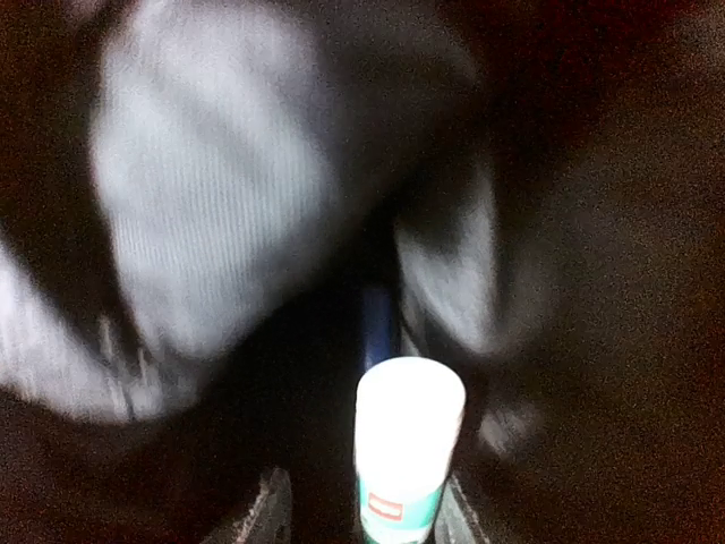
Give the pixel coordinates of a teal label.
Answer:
(400, 519)

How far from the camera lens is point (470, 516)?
6.5 centimetres

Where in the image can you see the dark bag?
(204,193)

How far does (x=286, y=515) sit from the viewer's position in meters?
0.08

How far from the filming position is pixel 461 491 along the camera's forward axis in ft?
0.24
